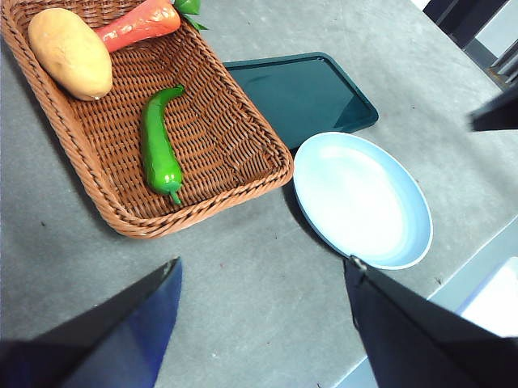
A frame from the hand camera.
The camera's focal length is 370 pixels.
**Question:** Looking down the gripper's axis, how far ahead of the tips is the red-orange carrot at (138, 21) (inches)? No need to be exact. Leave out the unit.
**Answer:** 13

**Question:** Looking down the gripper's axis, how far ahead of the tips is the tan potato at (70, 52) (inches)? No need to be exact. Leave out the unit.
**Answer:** 10

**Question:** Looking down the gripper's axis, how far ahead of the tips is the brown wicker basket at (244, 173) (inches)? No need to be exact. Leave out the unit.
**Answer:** 11

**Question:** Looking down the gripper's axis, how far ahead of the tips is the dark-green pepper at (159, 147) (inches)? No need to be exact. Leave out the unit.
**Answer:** 9

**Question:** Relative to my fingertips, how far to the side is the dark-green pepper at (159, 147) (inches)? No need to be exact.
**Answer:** 4 to the left

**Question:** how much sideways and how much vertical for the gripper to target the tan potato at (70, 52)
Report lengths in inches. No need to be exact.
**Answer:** 7 to the left and 3 up

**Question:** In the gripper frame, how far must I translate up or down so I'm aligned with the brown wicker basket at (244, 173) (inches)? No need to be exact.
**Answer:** 2 down

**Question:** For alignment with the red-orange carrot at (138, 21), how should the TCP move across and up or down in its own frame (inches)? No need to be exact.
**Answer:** 5 to the left and 4 up

